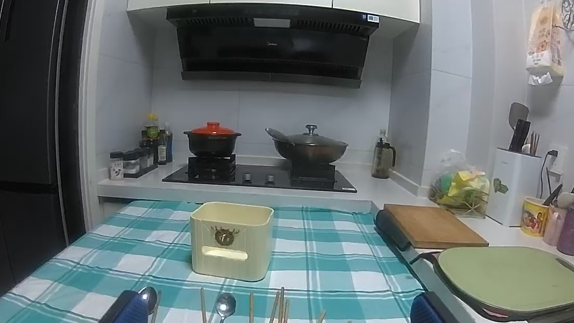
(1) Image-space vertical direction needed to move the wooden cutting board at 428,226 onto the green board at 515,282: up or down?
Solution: down
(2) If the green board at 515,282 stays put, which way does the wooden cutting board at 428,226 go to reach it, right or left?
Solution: right
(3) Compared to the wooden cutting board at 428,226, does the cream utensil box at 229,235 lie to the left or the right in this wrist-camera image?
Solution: left
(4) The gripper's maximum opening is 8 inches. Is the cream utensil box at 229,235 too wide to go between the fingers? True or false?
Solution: false
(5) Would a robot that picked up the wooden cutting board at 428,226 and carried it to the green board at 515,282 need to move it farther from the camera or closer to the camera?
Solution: closer
